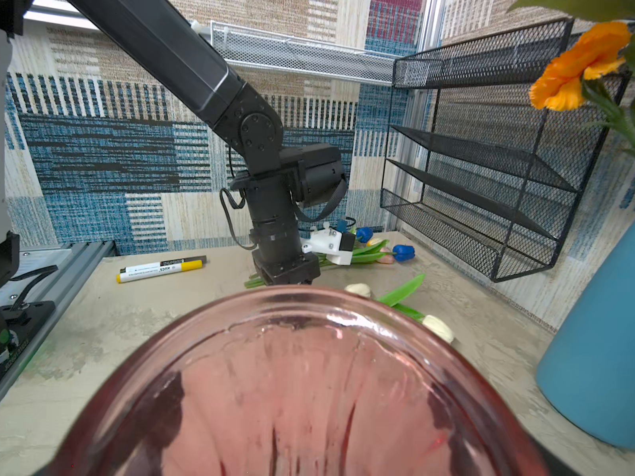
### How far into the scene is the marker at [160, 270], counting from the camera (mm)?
483 mm

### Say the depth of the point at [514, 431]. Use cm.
7.8 cm

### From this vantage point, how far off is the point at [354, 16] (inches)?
23.1 in

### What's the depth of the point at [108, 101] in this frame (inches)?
19.7 in

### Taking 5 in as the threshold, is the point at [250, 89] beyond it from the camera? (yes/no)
yes

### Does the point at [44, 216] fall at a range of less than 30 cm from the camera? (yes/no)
no

